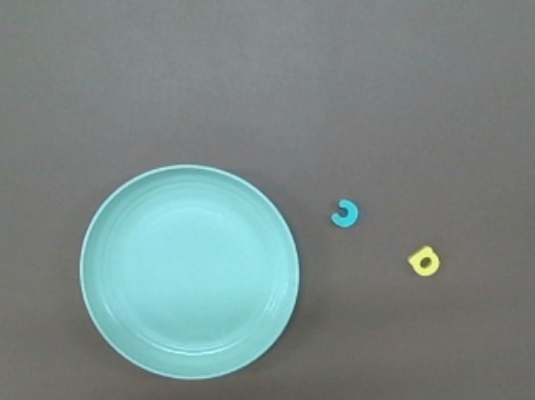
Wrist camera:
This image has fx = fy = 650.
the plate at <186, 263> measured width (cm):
19.6
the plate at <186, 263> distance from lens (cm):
59.9
